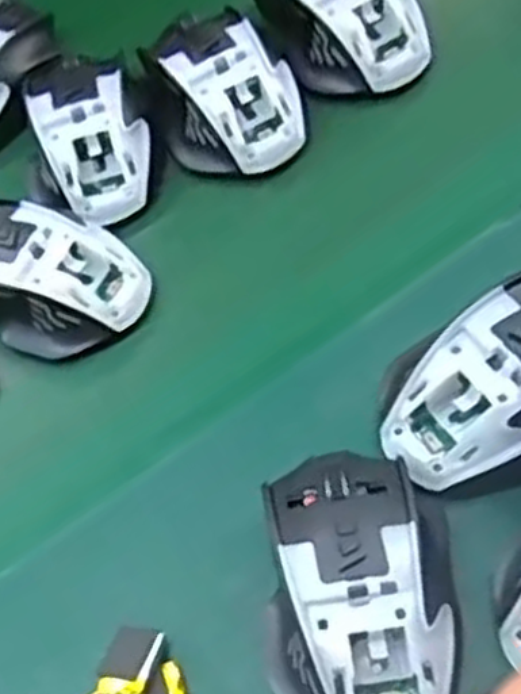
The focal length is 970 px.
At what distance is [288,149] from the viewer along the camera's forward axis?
528mm

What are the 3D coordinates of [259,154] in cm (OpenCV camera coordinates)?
(-0.2, -9.9, 52.3)

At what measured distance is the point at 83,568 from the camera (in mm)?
423

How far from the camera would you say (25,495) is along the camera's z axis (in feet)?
1.483

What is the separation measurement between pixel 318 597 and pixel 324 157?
260 millimetres

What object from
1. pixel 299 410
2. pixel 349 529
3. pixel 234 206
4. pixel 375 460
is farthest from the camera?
pixel 234 206

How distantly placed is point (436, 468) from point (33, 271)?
0.213 metres

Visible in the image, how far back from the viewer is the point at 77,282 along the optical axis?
47.1cm

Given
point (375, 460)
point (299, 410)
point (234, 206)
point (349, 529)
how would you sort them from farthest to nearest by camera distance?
point (234, 206)
point (299, 410)
point (375, 460)
point (349, 529)

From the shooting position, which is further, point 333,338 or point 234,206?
point 234,206

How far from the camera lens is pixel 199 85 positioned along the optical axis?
52.1cm

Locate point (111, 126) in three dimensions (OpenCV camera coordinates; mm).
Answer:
(-79, -115, 521)

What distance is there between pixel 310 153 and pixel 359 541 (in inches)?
9.60

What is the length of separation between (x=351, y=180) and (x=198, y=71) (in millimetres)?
98

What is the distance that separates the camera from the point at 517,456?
0.396 metres

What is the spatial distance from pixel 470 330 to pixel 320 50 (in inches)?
8.37

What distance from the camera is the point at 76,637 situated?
404mm

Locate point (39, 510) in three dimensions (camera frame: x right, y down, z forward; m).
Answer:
(-0.105, 0.077, 0.447)

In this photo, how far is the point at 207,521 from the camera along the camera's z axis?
0.423m

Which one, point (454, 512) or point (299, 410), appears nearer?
point (454, 512)

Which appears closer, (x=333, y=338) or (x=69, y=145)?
(x=333, y=338)

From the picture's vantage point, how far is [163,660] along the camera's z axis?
0.374m

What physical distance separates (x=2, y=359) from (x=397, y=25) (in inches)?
10.86
